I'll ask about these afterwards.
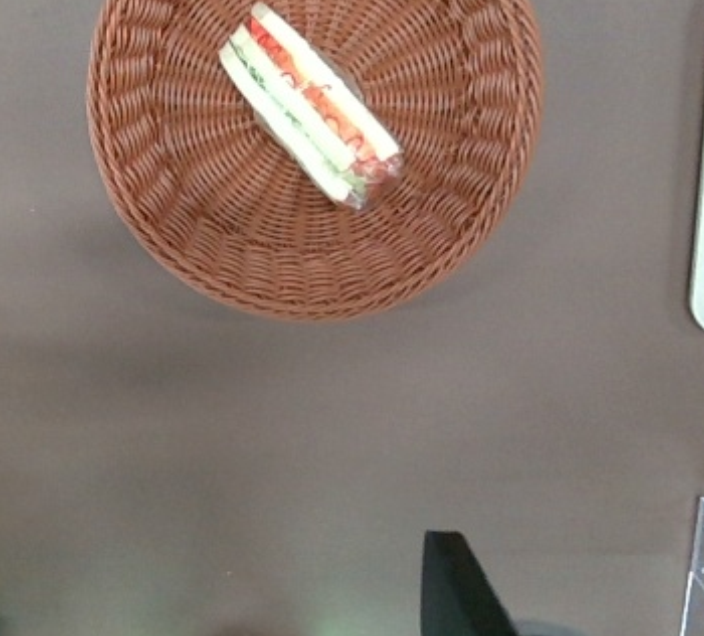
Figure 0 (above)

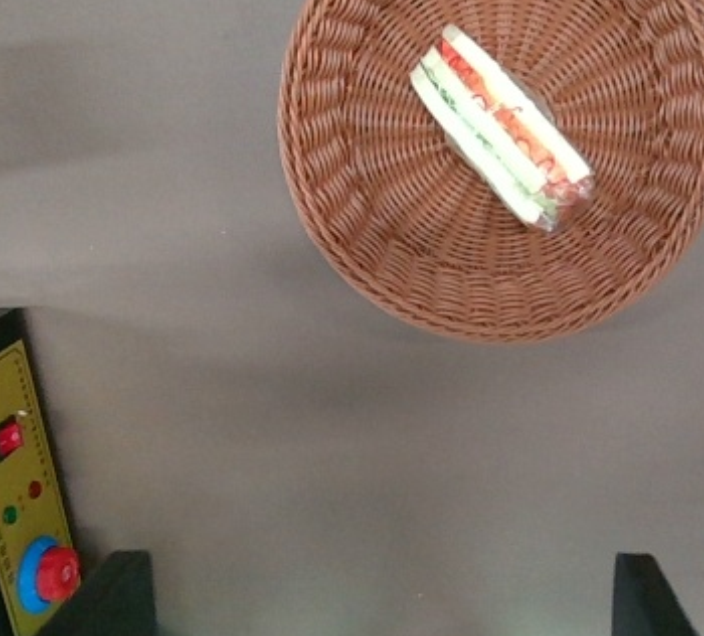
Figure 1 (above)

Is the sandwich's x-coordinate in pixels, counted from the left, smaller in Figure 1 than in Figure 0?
No.

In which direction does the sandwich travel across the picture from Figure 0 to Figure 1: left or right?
Right.

